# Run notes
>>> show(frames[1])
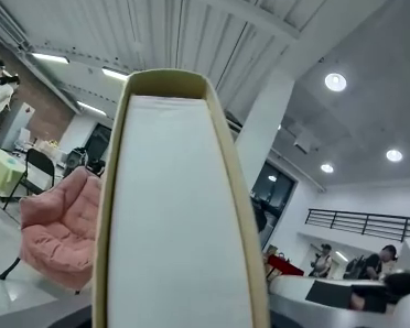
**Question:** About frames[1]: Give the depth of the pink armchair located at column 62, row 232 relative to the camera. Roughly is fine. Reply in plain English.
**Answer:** The depth is 0.8 metres.

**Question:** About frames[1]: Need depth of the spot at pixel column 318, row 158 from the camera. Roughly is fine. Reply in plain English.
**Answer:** About 6.6 metres.

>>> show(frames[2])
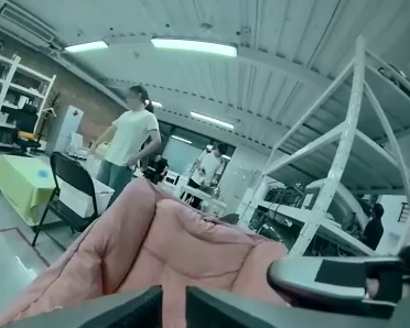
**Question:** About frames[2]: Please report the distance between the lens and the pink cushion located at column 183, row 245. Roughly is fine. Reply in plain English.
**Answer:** It's 0.5 metres away.

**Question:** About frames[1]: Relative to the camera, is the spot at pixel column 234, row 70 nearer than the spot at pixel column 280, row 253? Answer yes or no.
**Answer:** Yes.

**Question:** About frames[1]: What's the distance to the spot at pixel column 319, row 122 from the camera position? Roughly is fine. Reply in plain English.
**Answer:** 5.2 metres.

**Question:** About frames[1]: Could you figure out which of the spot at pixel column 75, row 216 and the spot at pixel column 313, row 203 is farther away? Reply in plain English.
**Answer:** The farther one is the spot at pixel column 313, row 203.

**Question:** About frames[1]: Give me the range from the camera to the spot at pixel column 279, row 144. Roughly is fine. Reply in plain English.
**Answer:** Depth: 7.1 metres.

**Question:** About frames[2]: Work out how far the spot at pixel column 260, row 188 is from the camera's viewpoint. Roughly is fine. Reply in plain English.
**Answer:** 2.0 metres from the camera.

